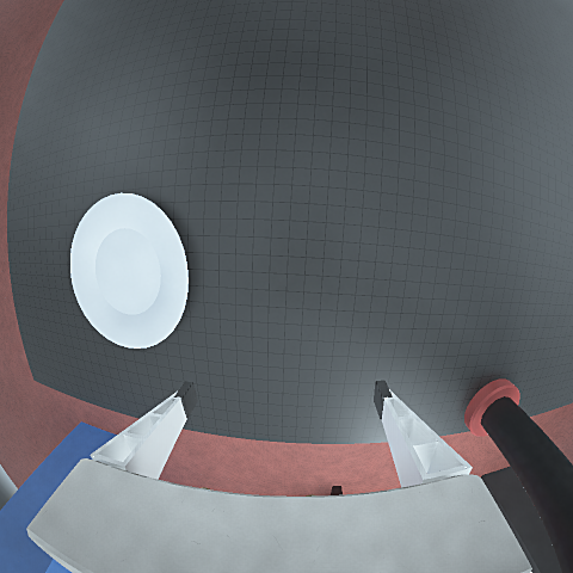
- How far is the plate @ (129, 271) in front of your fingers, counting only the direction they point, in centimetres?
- 11.7 centimetres
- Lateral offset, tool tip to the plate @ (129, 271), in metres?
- left by 0.180 metres
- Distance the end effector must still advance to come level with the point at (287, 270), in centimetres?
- 12.4 centimetres
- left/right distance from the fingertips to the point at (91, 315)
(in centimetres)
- left by 24.6 centimetres
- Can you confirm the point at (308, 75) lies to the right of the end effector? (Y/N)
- Y
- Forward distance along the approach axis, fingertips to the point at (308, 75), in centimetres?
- 12.4 centimetres
